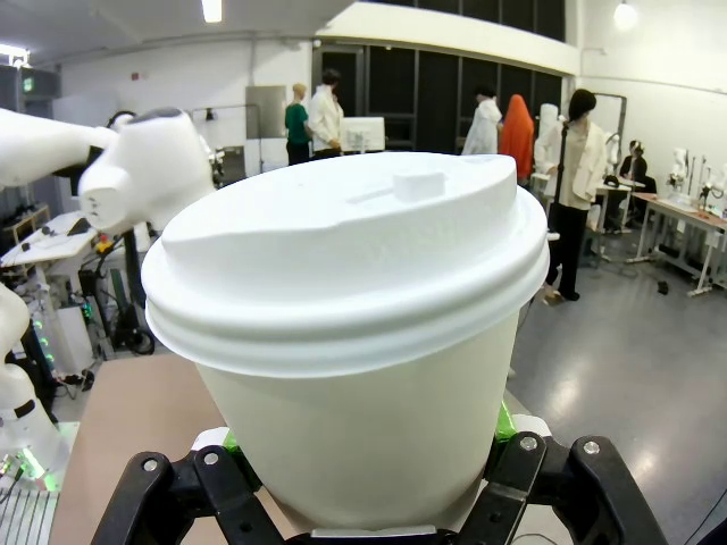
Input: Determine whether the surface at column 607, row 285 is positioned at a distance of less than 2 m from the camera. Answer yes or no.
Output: No.
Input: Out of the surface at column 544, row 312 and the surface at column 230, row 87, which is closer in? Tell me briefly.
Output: Pretty sure it's the surface at column 544, row 312.
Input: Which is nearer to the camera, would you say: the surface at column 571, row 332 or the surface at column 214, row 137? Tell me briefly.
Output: The surface at column 571, row 332 is closest.
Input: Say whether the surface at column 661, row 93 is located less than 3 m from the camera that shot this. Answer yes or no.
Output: No.
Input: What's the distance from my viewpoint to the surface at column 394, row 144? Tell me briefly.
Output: Roughly 6.46 m from the viewpoint.
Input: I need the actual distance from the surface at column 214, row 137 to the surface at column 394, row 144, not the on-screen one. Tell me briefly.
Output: Close to 2.85 m.
